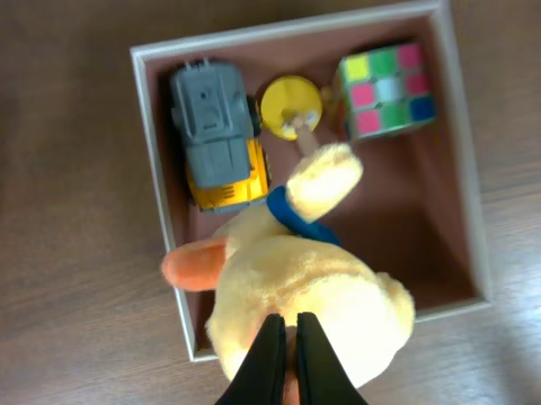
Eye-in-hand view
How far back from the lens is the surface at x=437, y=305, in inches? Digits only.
9.1
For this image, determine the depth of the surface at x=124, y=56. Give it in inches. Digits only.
12.4
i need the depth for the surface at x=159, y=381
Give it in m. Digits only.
0.321
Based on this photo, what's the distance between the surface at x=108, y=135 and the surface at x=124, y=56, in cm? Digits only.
6.7
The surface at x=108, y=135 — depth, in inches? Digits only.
12.5
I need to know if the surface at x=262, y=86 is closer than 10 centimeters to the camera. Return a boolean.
False
